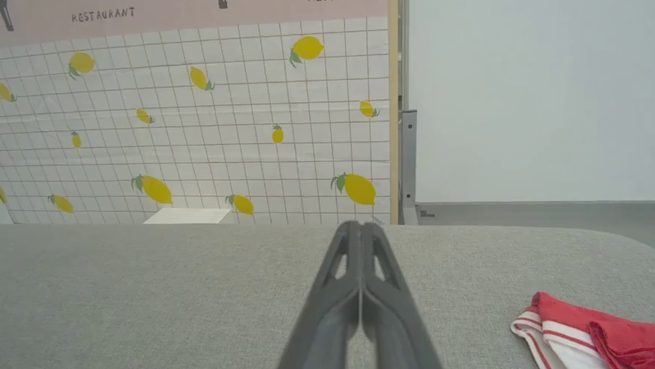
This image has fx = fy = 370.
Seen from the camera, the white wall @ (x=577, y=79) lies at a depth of 97.7cm.
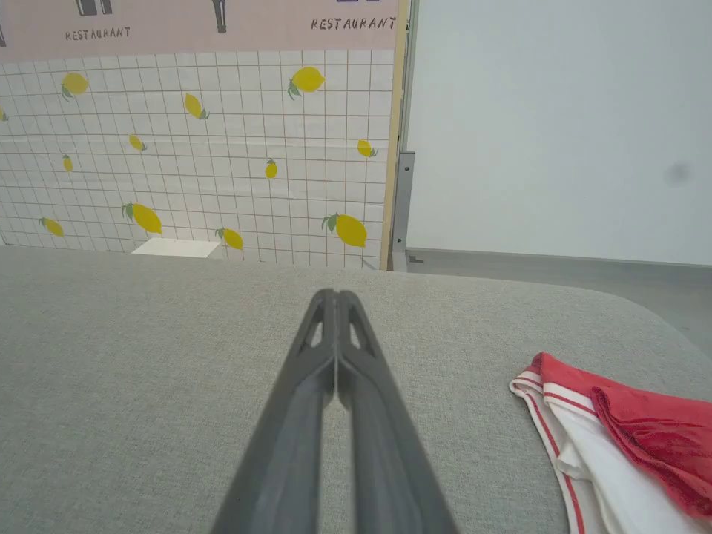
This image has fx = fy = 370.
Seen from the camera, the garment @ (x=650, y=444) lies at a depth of 24.3cm.
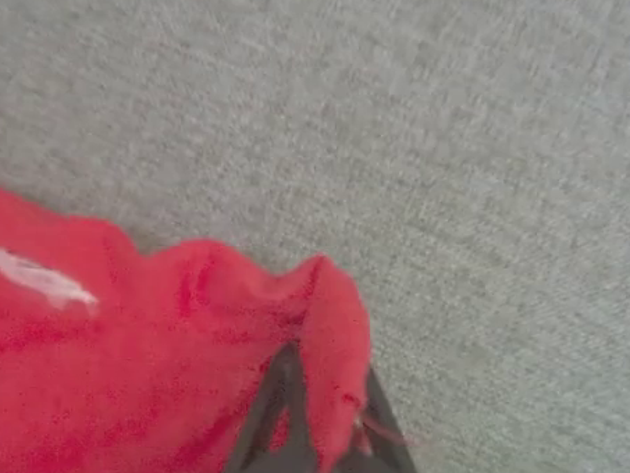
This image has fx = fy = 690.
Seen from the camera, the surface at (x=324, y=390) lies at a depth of 9.0cm.
